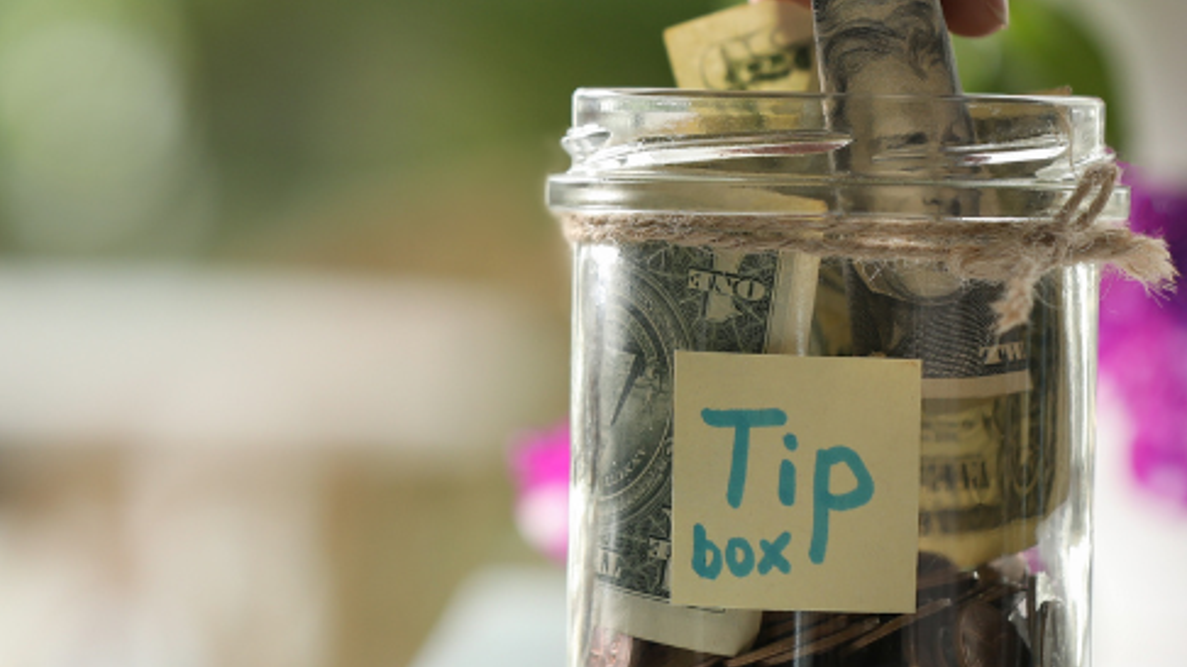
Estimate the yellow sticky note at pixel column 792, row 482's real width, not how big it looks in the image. 38 millimetres
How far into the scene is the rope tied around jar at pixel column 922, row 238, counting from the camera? 406 millimetres
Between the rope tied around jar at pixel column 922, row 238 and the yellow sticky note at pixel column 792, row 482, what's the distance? 42 millimetres
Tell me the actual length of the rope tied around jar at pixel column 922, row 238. 94 millimetres
